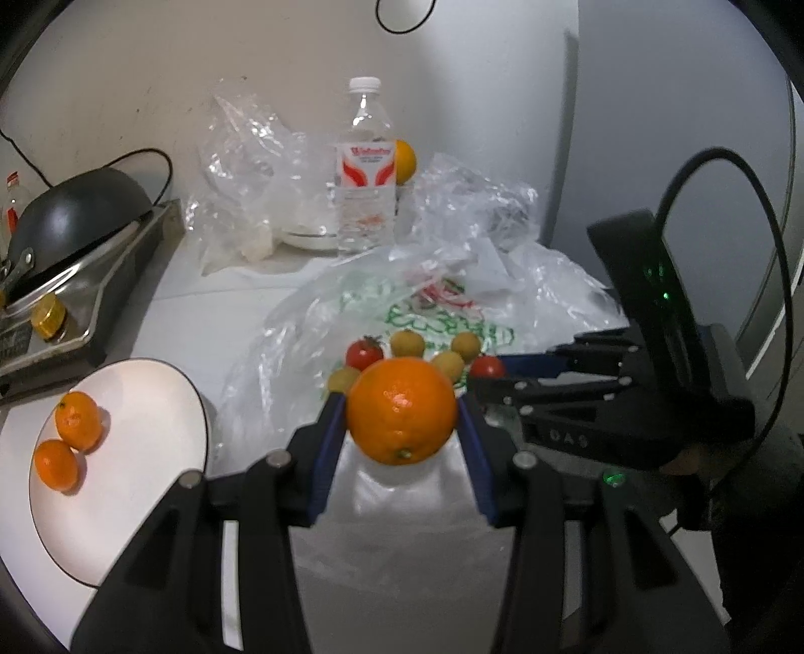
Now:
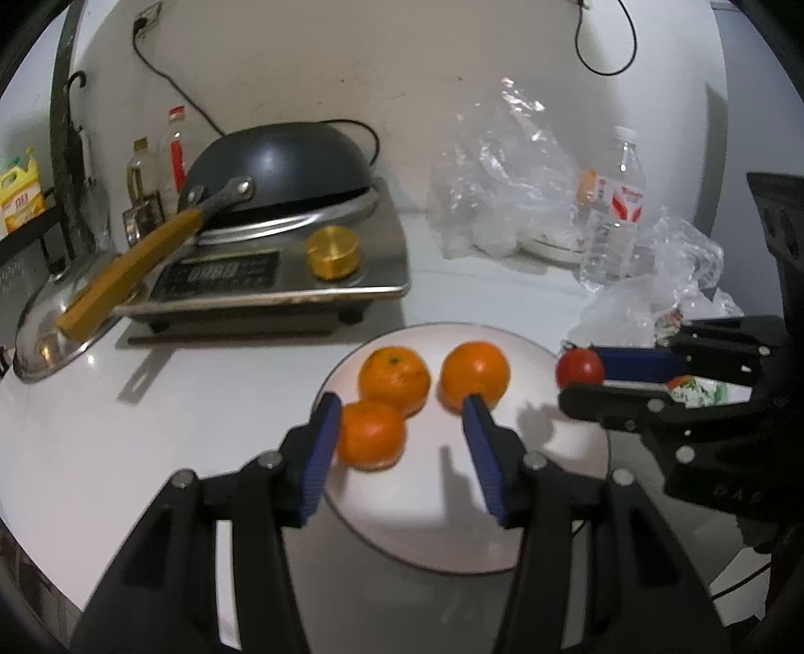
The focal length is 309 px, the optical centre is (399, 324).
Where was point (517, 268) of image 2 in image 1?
[270, 270]
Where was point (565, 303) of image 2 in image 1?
hidden
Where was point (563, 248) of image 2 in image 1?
[318, 236]
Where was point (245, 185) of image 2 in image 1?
[29, 256]
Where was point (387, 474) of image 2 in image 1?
[76, 496]
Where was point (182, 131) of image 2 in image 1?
[16, 197]
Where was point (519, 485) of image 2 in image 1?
on the gripper
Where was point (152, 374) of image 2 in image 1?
out of view
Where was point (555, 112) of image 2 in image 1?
hidden
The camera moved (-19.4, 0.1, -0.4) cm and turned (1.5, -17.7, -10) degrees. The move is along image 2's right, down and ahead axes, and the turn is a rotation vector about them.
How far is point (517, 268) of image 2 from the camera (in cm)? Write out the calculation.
In image 1: (270, 270)
Lens distortion: too large to triangulate
Depth ≈ 39.8 cm
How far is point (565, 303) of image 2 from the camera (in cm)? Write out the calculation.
In image 1: hidden, so can't triangulate
Depth ≈ 32.7 cm
